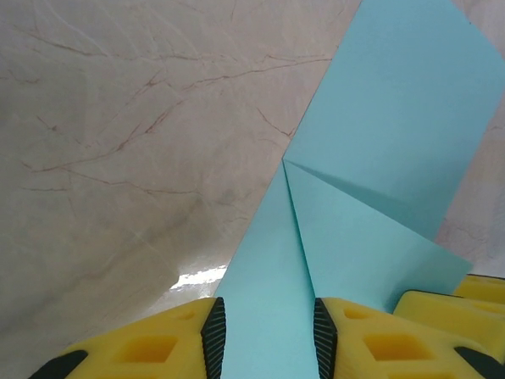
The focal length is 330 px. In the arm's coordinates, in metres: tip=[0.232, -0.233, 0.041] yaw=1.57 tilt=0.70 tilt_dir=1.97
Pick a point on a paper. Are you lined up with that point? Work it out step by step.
Paper: pixel (398, 128)
Going straight down, the gripper lands at: (222, 281)
Gap right in the picture ≈ 0.092 m
Gap up in the picture ≈ 0.049 m
Picture right, in the arm's axes = (cos(yaw), sin(yaw)) = (cos(1.57), sin(1.57)) = (0.001, 1.000)
Picture up, in the arm's axes = (-sin(yaw), cos(yaw)) = (-1.000, 0.001)
Move = gap right · picture right + gap up · picture up = 0.092 · (0.001, 1.000) + 0.049 · (-1.000, 0.001) = (-0.049, 0.092) m
Target = tip + move = (0.232, -0.233) + (-0.049, 0.092) = (0.183, -0.141) m
Distance to move = √((-0.049)² + 0.092²) = 0.104 m
Lined up (within 0.02 m)? 0.104 ≥ 0.02, so no
